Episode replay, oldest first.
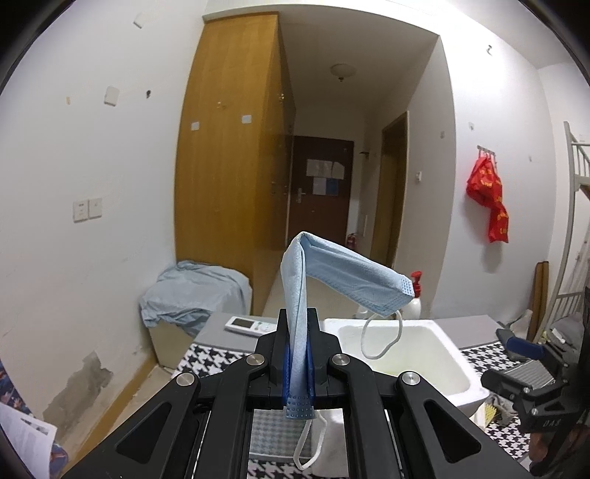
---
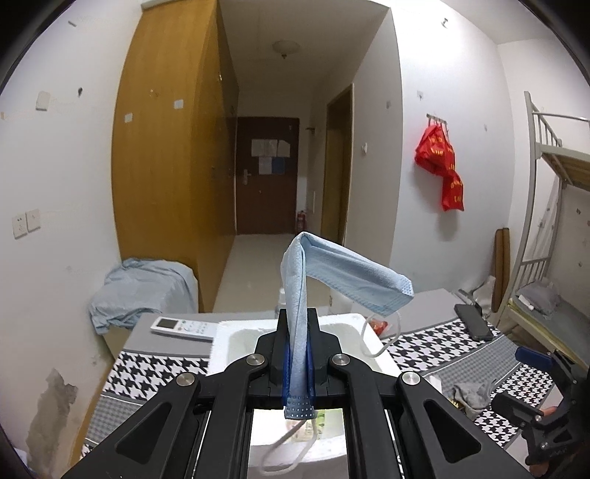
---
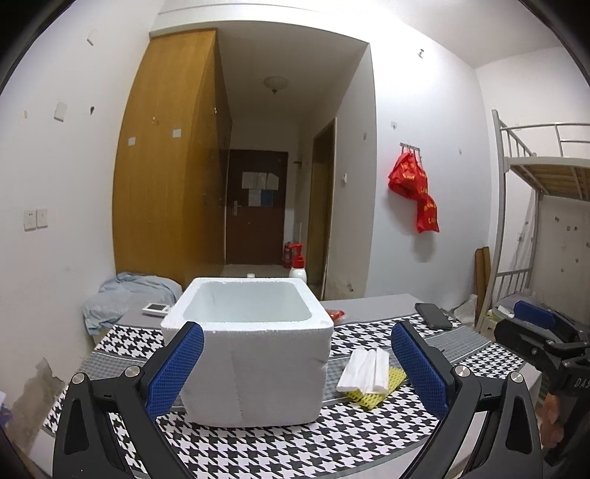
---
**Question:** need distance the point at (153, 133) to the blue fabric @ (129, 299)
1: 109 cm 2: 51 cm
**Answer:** 1

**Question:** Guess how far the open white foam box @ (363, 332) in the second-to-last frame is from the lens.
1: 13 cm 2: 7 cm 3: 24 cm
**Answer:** 3

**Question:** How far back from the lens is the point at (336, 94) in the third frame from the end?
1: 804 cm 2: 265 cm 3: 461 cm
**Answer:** 2

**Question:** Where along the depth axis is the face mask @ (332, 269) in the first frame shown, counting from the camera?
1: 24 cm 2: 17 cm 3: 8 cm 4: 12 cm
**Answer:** 4

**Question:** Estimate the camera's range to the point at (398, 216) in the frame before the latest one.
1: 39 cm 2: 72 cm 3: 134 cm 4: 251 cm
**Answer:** 3

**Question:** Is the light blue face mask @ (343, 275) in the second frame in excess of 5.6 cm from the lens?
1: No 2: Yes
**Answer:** 2

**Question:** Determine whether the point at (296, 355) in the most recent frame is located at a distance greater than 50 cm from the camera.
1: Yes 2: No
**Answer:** 2

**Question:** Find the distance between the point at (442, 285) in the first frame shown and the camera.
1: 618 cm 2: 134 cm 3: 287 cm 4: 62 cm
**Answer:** 2

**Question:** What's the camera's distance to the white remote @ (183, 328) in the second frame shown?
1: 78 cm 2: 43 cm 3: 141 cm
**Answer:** 2

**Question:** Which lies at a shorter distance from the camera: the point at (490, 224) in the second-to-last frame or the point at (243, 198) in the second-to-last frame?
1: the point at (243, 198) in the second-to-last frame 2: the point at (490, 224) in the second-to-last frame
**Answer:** 2

